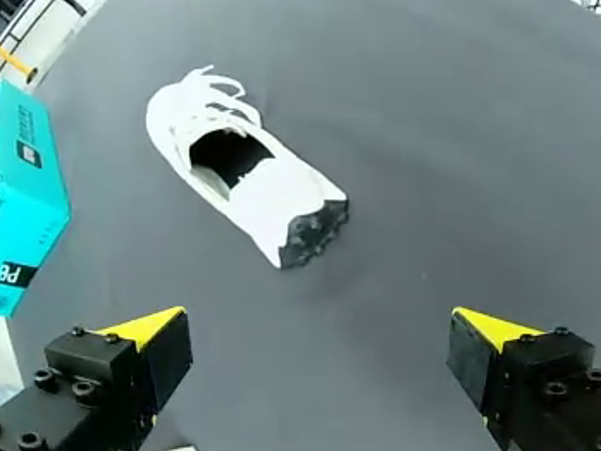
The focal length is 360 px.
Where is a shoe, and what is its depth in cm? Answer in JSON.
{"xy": [264, 198], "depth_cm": 26.4}
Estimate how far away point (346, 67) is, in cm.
40.2
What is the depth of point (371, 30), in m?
0.415
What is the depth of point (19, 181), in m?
0.404
